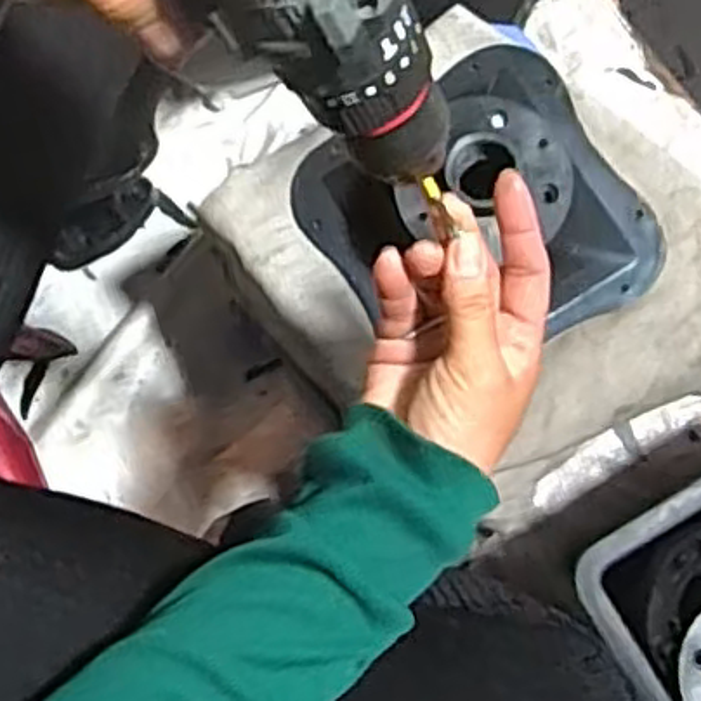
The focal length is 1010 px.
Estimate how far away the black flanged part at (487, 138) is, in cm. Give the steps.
Edges: (355, 297), (597, 151)
True size ≈ 16.2 cm
Size in the image = sqrt((597 - 355)^2 + (297 - 151)^2) = 283 px
Depth = focal length * true size / size in the image = 1010 * 16.2 / 283 = 57.8 cm
